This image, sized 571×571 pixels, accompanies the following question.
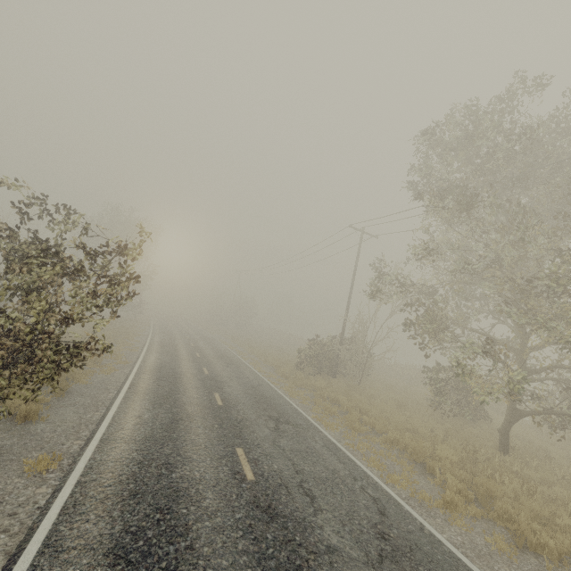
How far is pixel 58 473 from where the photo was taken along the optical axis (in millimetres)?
6086

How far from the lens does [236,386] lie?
14.4m

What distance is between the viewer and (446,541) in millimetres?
5875

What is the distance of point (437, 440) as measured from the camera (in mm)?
11203

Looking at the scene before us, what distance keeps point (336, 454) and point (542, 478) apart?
280 inches

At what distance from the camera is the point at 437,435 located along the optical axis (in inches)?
484

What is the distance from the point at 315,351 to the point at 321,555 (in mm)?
16954

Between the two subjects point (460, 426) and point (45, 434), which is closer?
point (45, 434)

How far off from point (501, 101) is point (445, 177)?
4.98 m

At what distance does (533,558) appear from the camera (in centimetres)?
603

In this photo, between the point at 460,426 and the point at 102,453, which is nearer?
the point at 102,453

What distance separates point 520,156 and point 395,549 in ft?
41.8

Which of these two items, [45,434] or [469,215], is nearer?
[45,434]

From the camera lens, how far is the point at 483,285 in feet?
35.2

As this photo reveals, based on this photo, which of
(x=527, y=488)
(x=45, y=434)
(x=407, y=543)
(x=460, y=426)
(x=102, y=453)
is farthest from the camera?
(x=460, y=426)

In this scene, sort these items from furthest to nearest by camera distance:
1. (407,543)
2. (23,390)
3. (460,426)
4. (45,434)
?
(460,426) → (45,434) → (23,390) → (407,543)

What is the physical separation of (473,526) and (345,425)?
5719 millimetres

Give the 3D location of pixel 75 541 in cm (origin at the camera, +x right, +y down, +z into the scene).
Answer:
(-323, 393, 439)

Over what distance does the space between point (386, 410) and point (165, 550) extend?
44.7ft

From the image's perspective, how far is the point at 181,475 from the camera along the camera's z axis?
637cm

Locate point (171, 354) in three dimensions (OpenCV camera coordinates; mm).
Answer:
(-7888, 4795, 19797)

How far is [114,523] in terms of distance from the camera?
481 cm

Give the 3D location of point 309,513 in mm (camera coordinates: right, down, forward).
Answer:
(481, 4635, 5805)
